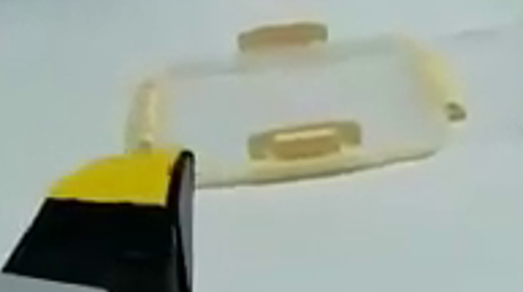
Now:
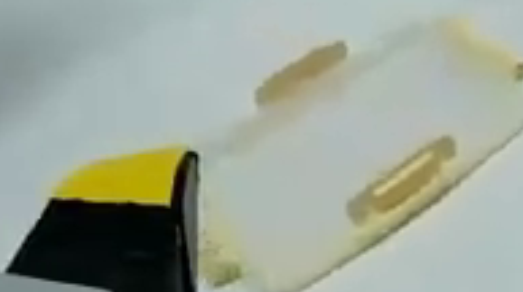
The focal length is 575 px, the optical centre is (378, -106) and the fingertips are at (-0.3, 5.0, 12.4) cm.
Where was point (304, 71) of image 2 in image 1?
[284, 37]
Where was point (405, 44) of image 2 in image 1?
[374, 53]
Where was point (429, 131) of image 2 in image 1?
[342, 114]
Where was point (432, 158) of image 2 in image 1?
[334, 135]
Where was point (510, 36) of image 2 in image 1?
[468, 84]
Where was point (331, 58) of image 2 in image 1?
[311, 36]
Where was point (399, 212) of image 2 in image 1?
[289, 165]
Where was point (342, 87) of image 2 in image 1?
[302, 64]
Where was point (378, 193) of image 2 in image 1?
[277, 139]
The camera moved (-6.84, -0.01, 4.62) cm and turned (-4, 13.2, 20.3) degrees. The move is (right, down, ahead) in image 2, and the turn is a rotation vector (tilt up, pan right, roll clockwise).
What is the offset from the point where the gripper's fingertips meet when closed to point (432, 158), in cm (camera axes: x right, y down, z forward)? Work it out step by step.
Match in image 1: (334, 135)
Lens distortion: significant, but it mostly cancels in the depth
Without the rotation = (334, 135) rotated by (4, -13.2, -20.3) degrees = (283, 119)
Shift in x = 283 − 432 = -149 px
Pixels from centre = 283 − 378 = -95 px
Depth = (focal length × move right − pixels from centre × move ahead) / shift = (575 × (-6.84) − (-95) × 4.62) / (-149) = (-3933 − (-438.9)) / (-149) = -3494.1 / (-149) = 23.5 cm
Right of the camera ≈ 2.4 cm
Down from the camera ≈ 11.8 cm
Offset = (right, down, depth) − fingertips = (2.4, 11.8, 23.5) − (-0.3, 5.0, 12.4) = (2.7, 6.8, 11.1) cm
Between the fingers? no
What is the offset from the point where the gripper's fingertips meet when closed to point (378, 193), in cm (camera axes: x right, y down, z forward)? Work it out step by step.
Match in image 1: (277, 139)
Lens distortion: significant, but it mostly cancels in the depth
Without the rotation = (277, 139) rotated by (4, -13.2, -20.3) degrees = (230, 148)
Shift in x = 230 − 378 = -148 px
Pixels from centre = 230 − 378 = -148 px
Depth = (focal length × move right − pixels from centre × move ahead) / shift = (575 × (-6.84) − (-148) × 4.62) / (-148) = (-3933 − (-683.76)) / (-148) = -3249.24 / (-148) = 22.0 cm
Right of the camera ≈ 0.0 cm
Down from the camera ≈ 12.7 cm
Offset = (right, down, depth) − fingertips = (0.0, 12.7, 22.0) − (-0.3, 5.0, 12.4) = (0.3, 7.7, 9.6) cm
Between the fingers? no
